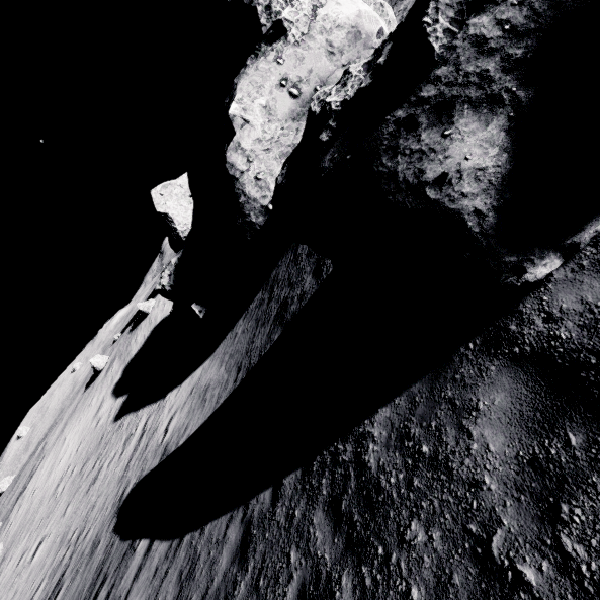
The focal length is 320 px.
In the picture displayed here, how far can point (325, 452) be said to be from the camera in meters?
5.17

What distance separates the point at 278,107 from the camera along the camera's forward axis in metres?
14.1

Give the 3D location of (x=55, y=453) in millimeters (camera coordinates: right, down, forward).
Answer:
(-25162, 15788, 32136)

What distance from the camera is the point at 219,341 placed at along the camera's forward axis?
1955 centimetres

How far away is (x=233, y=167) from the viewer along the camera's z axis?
559 inches

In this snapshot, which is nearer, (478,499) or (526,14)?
(478,499)

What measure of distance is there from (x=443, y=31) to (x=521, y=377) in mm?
3572

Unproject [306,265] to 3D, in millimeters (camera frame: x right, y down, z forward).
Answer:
(188, -1261, 12076)

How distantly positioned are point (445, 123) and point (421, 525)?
161 inches

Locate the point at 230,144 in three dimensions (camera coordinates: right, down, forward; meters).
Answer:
(-3.04, -6.68, 13.96)

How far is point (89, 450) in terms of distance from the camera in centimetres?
2661

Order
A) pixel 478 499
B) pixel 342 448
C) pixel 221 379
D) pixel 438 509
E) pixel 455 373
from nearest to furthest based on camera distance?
pixel 478 499
pixel 438 509
pixel 455 373
pixel 342 448
pixel 221 379

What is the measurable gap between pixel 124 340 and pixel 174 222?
1593 centimetres

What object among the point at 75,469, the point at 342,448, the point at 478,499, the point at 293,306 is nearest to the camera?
the point at 478,499

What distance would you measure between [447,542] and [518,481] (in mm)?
832

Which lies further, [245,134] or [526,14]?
[245,134]

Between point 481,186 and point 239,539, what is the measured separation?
6976mm

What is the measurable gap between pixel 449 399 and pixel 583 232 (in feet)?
6.70

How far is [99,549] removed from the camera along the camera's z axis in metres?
14.3

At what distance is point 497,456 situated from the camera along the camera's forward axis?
111 inches

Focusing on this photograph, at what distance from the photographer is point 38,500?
2800 centimetres

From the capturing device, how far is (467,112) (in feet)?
11.3

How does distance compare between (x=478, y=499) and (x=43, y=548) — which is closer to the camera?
(x=478, y=499)
